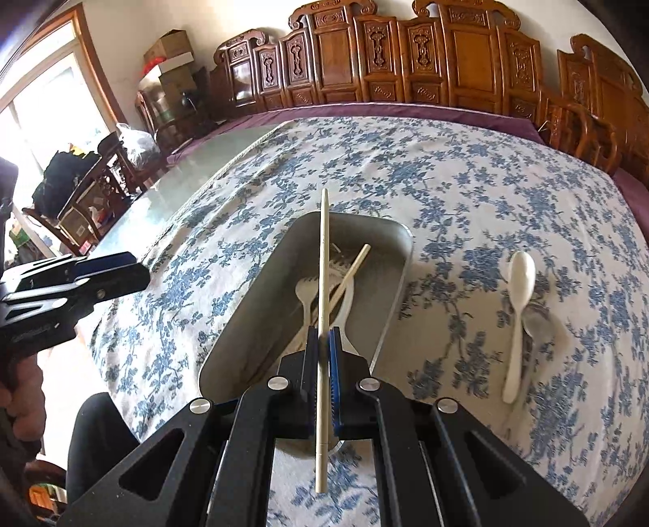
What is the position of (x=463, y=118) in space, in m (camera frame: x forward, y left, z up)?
(0.740, -0.558, 0.618)

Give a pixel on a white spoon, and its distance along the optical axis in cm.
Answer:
(519, 308), 18.7 cm

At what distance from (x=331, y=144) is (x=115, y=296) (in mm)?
495

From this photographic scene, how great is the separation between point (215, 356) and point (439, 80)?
1308 millimetres

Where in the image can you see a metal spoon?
(538, 324)

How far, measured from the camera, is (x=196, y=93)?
1302mm

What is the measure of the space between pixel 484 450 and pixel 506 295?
21.4 cm

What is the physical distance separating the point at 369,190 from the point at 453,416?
33.2 centimetres

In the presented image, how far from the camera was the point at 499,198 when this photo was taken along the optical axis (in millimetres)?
287

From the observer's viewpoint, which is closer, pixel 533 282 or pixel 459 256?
pixel 533 282

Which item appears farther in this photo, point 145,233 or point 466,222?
point 145,233

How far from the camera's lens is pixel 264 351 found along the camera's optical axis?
230mm

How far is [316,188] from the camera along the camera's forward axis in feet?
1.25

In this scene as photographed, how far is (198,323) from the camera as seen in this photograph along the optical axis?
26.8 centimetres

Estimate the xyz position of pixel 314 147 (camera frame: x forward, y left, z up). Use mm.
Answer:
(492, 18, 272)

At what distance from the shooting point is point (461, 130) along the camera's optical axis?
44.0cm

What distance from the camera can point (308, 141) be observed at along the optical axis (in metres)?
0.52

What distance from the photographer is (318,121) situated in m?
0.61

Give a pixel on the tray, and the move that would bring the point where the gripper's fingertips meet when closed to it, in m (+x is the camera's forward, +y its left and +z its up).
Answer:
(252, 308), offset (0.087, 0.065, 0.005)

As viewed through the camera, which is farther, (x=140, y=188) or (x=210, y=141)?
(x=140, y=188)
